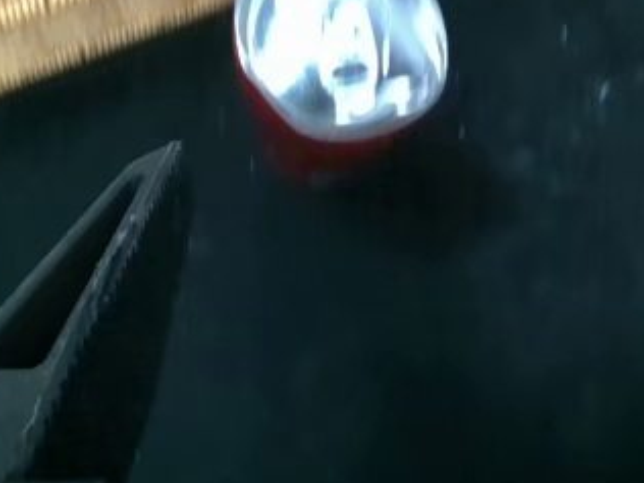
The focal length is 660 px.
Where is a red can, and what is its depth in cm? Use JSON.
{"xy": [341, 35], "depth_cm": 17.0}
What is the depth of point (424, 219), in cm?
31.9
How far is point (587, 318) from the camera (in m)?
0.325
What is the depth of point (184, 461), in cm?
29.2
